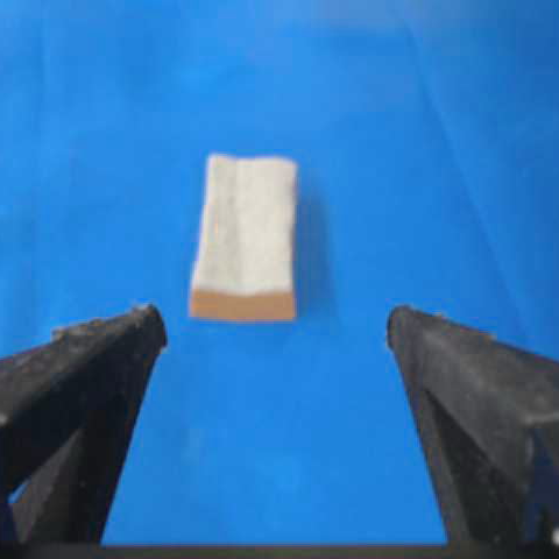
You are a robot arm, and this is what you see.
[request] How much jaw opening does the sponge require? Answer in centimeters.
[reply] Somewhere near 5.4 centimeters.
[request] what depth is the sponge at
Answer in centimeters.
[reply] Roughly 43.4 centimeters from the viewpoint.
